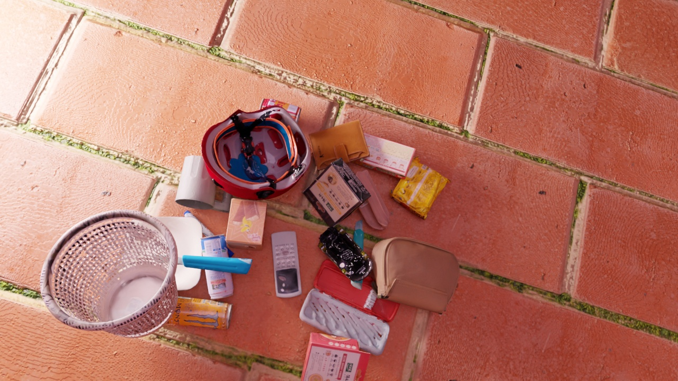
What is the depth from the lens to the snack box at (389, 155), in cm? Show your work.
Edge pixels: (363, 134), (415, 151)
Real size parallel to the image plane ≈ 13.1 cm
Apparent size = √((415 − 363)² + (151 − 134)²) = 55 px
Focal length ≈ 490 px
Distance from the camera = focal length × real size ÷ apparent size = 490 × 13.1 ÷ 55 = 116.7 cm
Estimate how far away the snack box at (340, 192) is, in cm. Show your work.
Edge pixels: (315, 210), (356, 176)
Real size parallel to the image plane ≈ 12.3 cm
Apparent size = √((356 − 315)² + (210 − 176)²) = 53 px
Distance from the camera = focal length × real size ÷ apparent size = 490 × 12.3 ÷ 53 = 113.7 cm
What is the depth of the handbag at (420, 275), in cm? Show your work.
Edge pixels: (371, 256), (458, 279)
Real size parallel to the image plane ≈ 20.1 cm
Apparent size = √((458 − 371)² + (279 − 256)²) = 90 px
Distance from the camera = focal length × real size ÷ apparent size = 490 × 20.1 ÷ 90 = 109.4 cm
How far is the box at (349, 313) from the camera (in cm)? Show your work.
Edge pixels: (308, 292), (389, 330)
Real size parallel to the image plane ≈ 19.9 cm
Apparent size = √((389 − 308)² + (330 − 292)²) = 89 px
Distance from the camera = focal length × real size ÷ apparent size = 490 × 19.9 ÷ 89 = 109.6 cm
